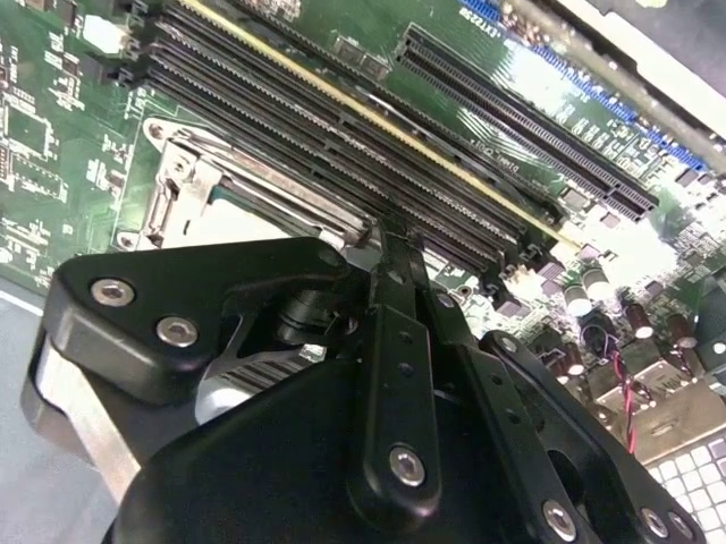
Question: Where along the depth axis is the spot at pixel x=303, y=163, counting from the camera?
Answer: About 15.1cm

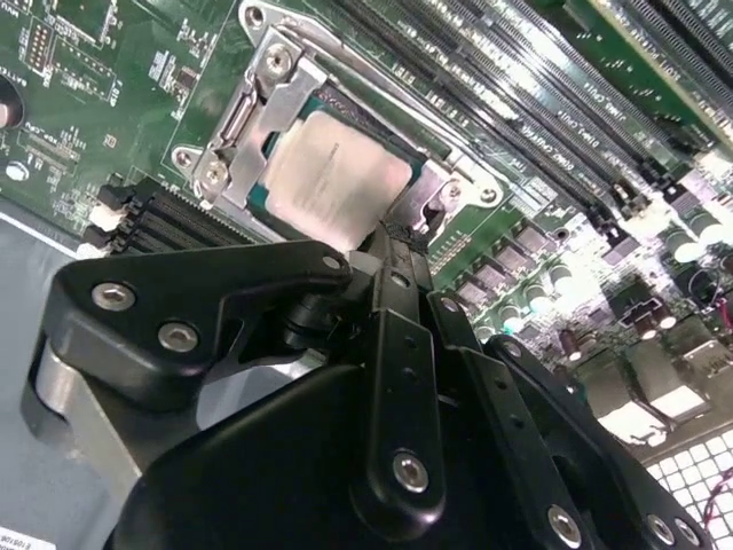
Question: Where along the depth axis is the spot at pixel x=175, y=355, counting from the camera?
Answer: About 6.6cm

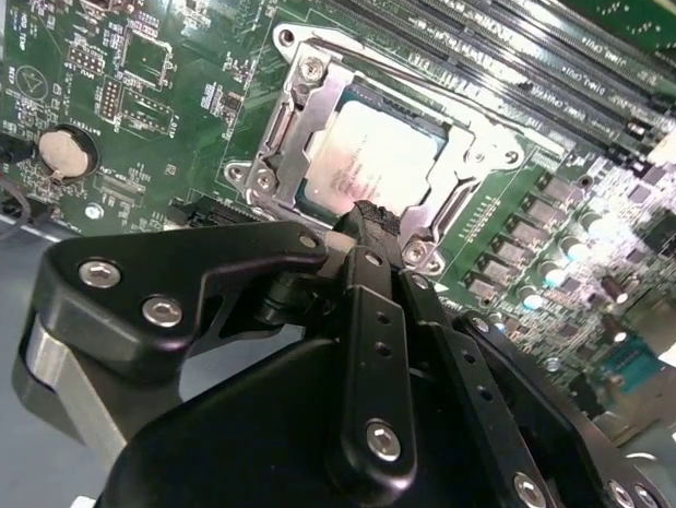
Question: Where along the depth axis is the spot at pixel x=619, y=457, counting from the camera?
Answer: About 8.7cm

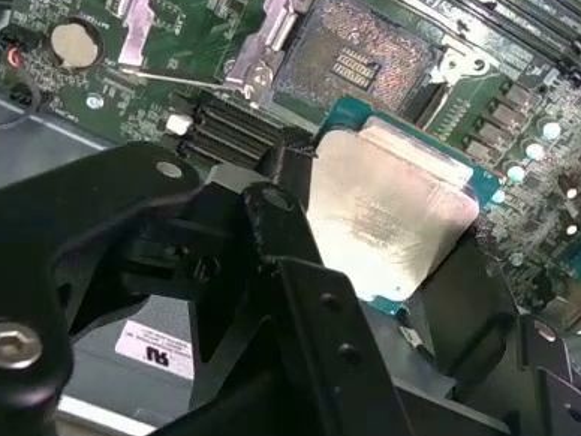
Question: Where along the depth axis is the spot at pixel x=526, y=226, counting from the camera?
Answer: About 30.2cm

